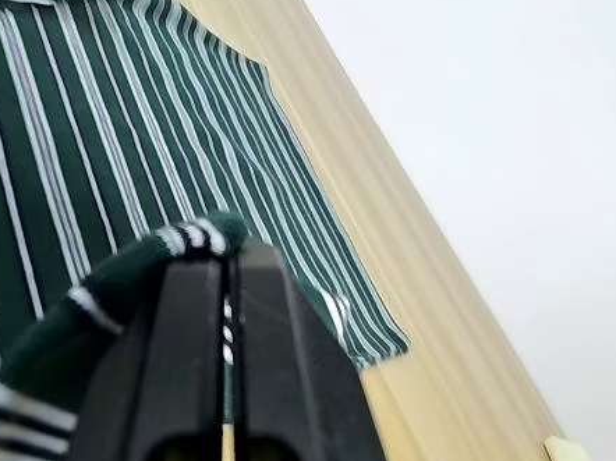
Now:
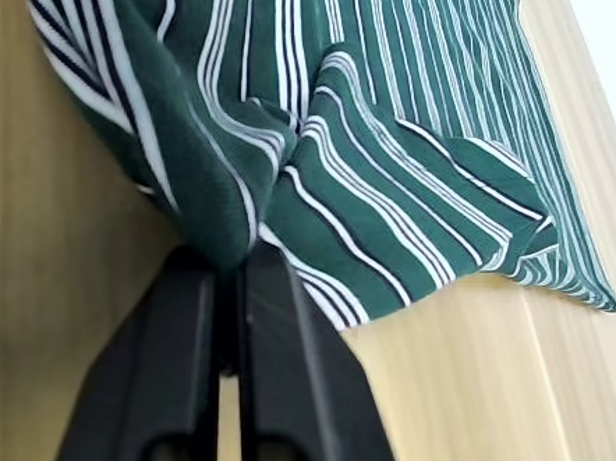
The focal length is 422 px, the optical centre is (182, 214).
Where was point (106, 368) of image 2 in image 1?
on the gripper
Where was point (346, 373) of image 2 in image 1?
on the gripper
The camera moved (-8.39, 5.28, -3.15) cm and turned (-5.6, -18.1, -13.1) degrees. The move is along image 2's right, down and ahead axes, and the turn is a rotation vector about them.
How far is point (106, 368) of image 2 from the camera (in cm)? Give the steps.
In image 1: it moves with the camera, so can't triangulate
Depth ≈ 6.4 cm
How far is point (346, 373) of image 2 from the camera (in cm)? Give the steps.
In image 1: it moves with the camera, so can't triangulate
Depth ≈ 6.2 cm
